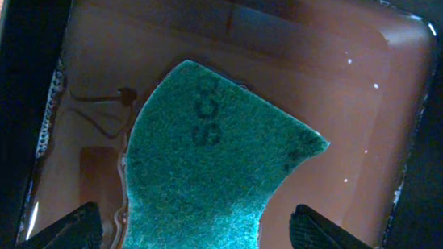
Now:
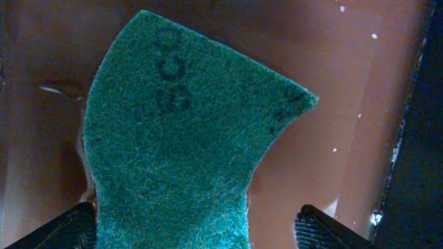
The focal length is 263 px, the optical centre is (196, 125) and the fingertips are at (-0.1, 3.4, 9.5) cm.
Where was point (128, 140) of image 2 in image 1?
[164, 165]
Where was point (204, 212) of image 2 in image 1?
[221, 234]
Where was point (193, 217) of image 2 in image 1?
[212, 237]
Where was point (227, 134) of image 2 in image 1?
[248, 167]
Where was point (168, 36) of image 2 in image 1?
[207, 83]
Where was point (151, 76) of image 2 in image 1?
[189, 114]
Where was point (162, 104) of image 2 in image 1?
[197, 138]
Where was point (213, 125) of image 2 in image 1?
[237, 159]
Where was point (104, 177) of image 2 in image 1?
[139, 195]
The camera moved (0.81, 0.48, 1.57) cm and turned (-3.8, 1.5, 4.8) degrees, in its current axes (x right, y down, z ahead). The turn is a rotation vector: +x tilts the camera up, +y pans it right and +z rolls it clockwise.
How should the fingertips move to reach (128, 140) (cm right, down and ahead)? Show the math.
Match in image 1: (164, 165)
Lens distortion: small
With the camera's turn undone = (164, 165) rotated by (3.8, -1.5, -4.8) degrees = (160, 150)
Disparity in x = 160 - 128 = 32 px
Pixels from centre = 160 - 196 = -36 px
Depth = (focal length * move right - pixels from centre * move ahead) / disparity = (263 * 0.81 - (-36) * 1.57) / 32 = (213.03 - (-56.52)) / 32 = 269.55 / 32 = 8.4 cm
Right of the camera = (x - centre x) * depth / focal length = (128 - 196) * 8.4 / 263 = -2.2 cm
Down from the camera = (y - centre y) * depth / focal length = (140 - 125) * 8.4 / 263 = 0.5 cm
Offset = (right, down, depth) - fingertips = (-2.2, 0.5, 8.4) - (-0.1, 3.4, 9.5) = (-2.1, -2.9, -1.1) cm
Would the fingertips close on that exact spot? no
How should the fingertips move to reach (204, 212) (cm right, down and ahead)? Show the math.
Match in image 1: (221, 234)
Lens distortion: small
With the camera's turn undone = (221, 234) rotated by (3.8, -1.5, -4.8) degrees = (222, 212)
Disparity in x = 222 - 204 = 18 px
Pixels from centre = 222 - 196 = 26 px
Depth = (focal length * move right - pixels from centre * move ahead) / disparity = (263 * 0.81 - 26 * 1.57) / 18 = (213.03 - 40.82) / 18 = 172.21 / 18 = 9.6 cm
Right of the camera = (x - centre x) * depth / focal length = (204 - 196) * 9.6 / 263 = 0.3 cm
Down from the camera = (y - centre y) * depth / focal length = (212 - 125) * 9.6 / 263 = 3.2 cm
Offset = (right, down, depth) - fingertips = (0.3, 3.2, 9.6) - (-0.1, 3.4, 9.5) = (0.4, -0.2, 0.1) cm
Would the fingertips close on that exact spot? yes
